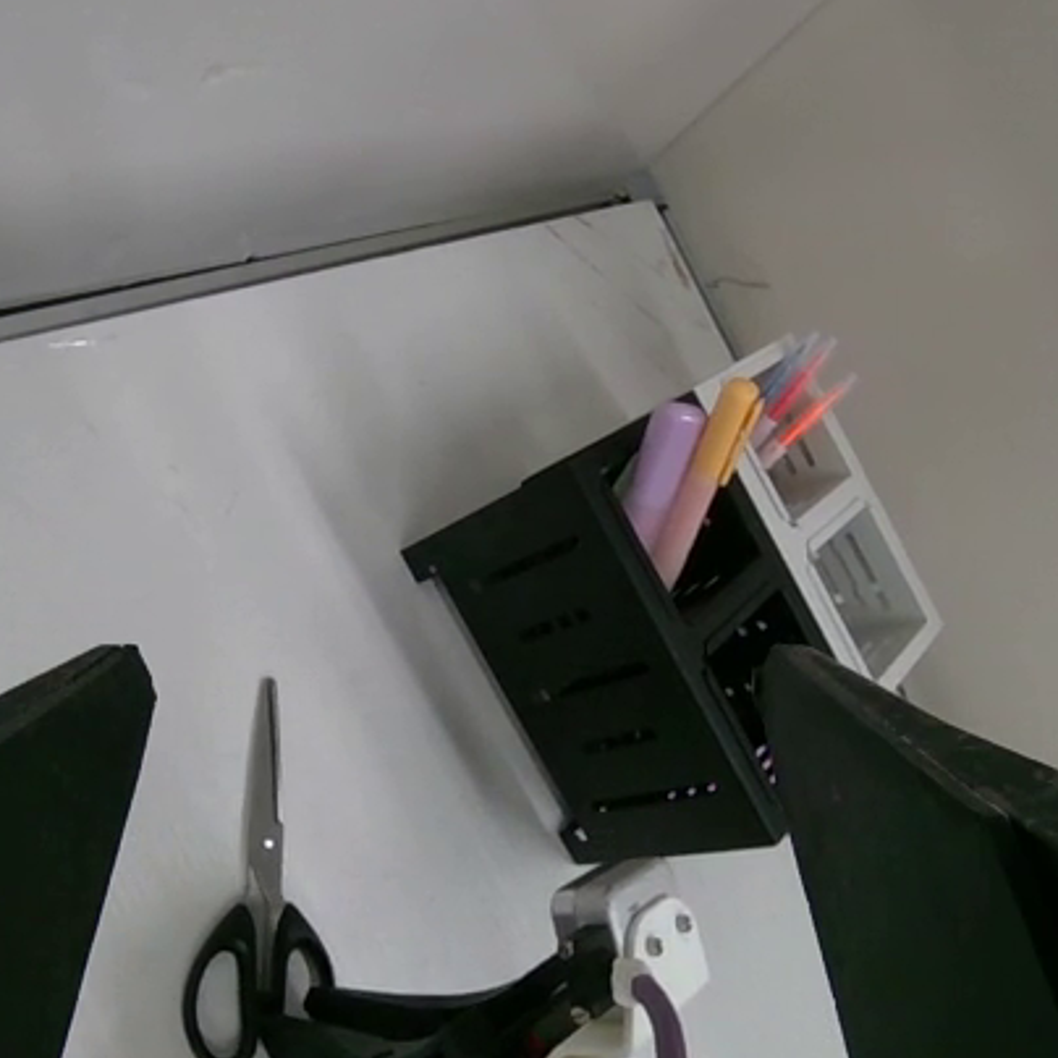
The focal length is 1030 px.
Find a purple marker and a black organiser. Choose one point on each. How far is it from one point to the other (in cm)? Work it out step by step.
Purple marker: pixel (676, 422), depth ~ 43.5 cm
Black organiser: pixel (624, 671), depth ~ 45.3 cm
Gap in the image plane ~ 10.9 cm
Depth gap = 45.3 - 43.5 = 1.8 cm
Total distance = sqrt(gap in the image plane**2 + depth gap**2) = sqrt(10.9**2 + 1.8**2) = 11.0 cm
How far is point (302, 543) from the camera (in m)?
0.488
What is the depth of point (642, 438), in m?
0.455
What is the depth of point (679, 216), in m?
0.791
